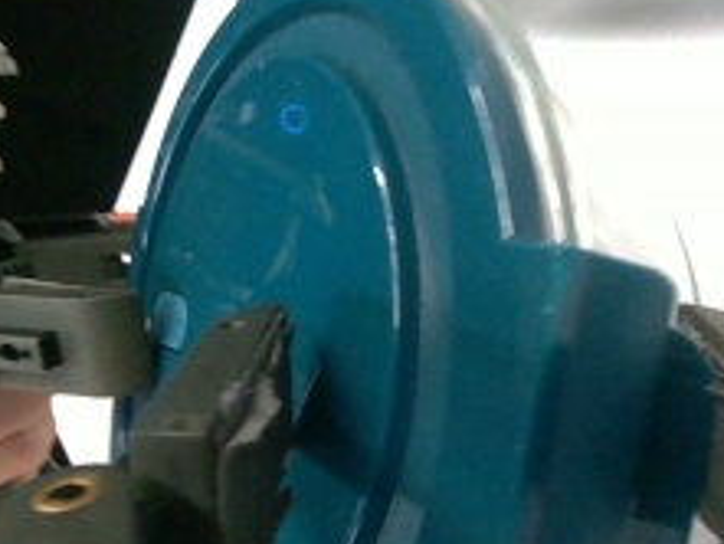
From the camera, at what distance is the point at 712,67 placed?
0.507 ft

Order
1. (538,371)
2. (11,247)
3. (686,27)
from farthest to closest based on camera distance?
(11,247) > (686,27) > (538,371)

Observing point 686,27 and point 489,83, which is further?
point 686,27

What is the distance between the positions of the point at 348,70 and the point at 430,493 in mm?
60

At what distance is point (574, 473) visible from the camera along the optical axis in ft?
0.23

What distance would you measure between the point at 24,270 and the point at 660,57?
18.3 centimetres

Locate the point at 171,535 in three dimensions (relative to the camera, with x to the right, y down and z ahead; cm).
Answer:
(-1.8, 2.6, 6.9)

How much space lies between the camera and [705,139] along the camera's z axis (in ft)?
0.50

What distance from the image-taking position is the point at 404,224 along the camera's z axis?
0.288ft

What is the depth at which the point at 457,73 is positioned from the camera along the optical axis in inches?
3.29

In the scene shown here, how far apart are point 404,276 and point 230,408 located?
26 mm

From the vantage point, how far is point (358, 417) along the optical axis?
0.09m

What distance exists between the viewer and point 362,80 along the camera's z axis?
0.10m

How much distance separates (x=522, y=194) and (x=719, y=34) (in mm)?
111

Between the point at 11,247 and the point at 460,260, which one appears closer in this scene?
the point at 460,260

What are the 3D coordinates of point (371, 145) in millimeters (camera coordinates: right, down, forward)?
(2, -16, 95)

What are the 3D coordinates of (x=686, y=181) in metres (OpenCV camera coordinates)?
(0.071, -0.020, 0.152)

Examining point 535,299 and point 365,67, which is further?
point 365,67

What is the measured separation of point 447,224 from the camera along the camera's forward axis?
0.269 ft

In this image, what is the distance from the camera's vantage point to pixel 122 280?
0.22 m

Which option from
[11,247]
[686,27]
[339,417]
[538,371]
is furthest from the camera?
[11,247]

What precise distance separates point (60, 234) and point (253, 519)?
19.2cm
